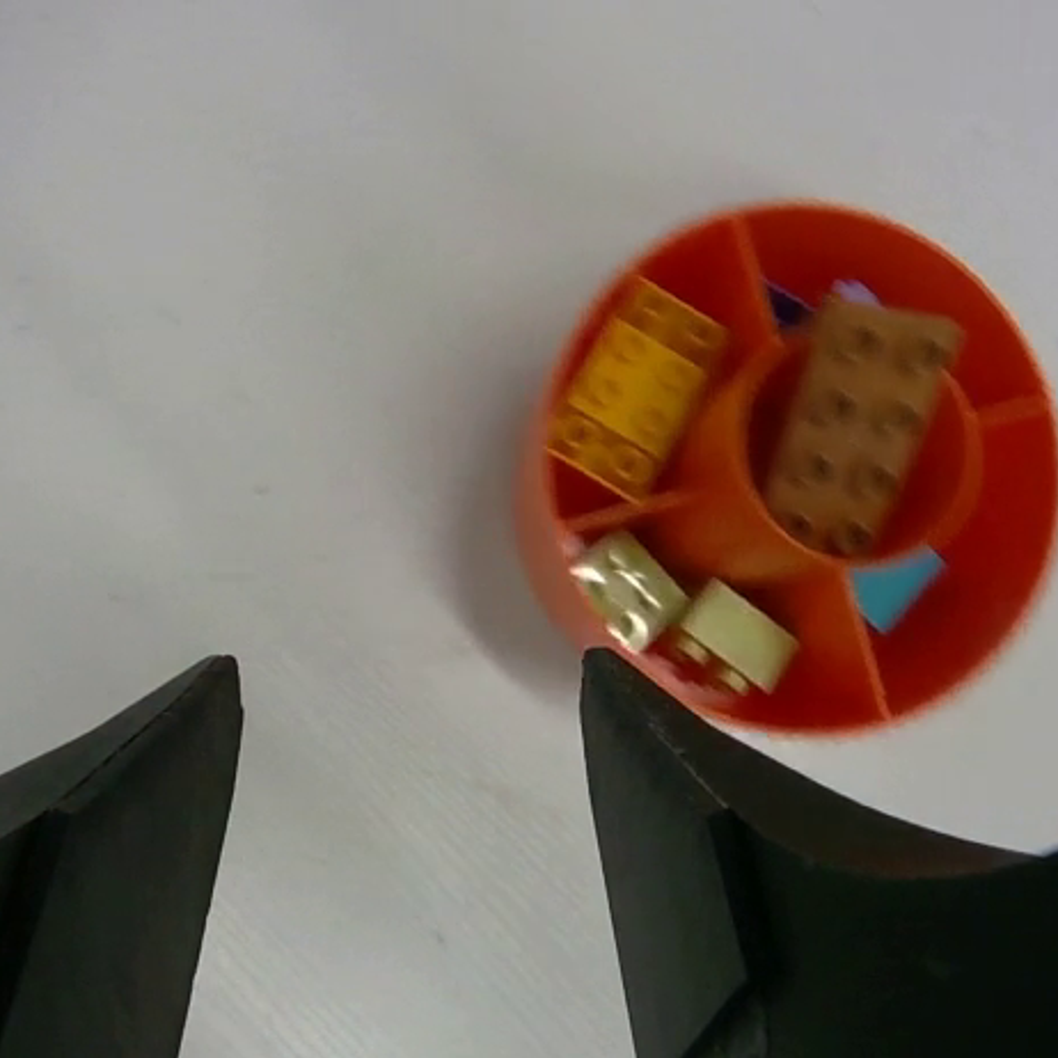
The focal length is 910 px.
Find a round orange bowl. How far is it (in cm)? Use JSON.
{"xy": [795, 685], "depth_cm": 26.9}
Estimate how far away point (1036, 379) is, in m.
0.251
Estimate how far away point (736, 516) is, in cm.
23.0
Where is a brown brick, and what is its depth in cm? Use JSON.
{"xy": [857, 427], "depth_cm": 22.1}
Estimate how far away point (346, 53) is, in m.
0.344
